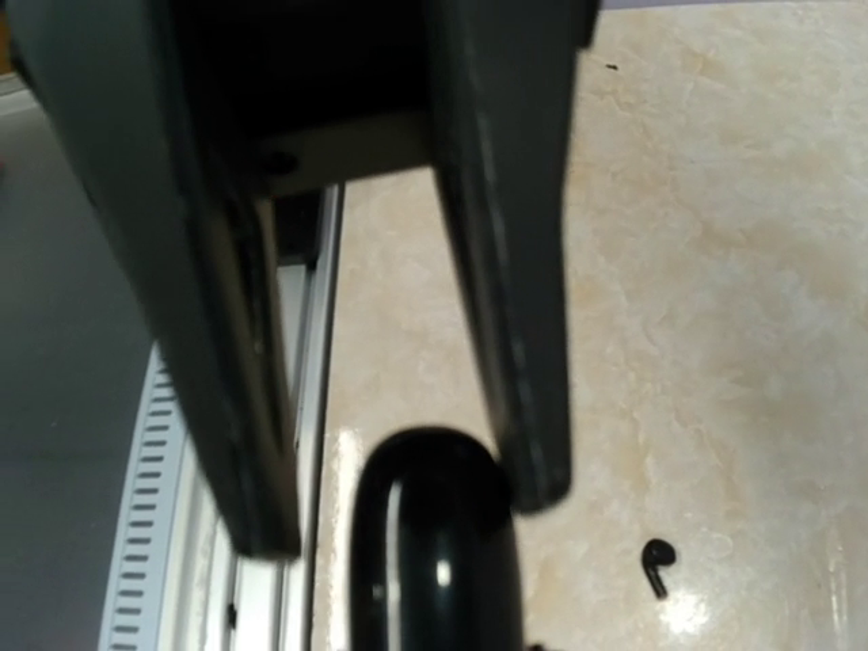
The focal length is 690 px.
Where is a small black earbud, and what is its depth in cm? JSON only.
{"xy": [658, 555], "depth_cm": 34.8}
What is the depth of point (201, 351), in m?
0.08
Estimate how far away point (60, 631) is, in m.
0.37
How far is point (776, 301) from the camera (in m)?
0.42
